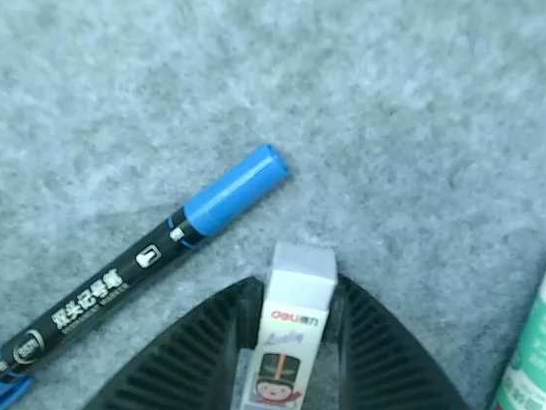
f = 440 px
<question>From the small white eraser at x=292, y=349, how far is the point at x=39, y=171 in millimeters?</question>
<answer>75</answer>
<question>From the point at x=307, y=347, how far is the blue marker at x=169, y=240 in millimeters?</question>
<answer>41</answer>
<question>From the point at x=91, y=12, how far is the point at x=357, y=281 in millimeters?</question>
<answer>89</answer>
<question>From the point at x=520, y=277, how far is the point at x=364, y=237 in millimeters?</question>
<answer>44</answer>
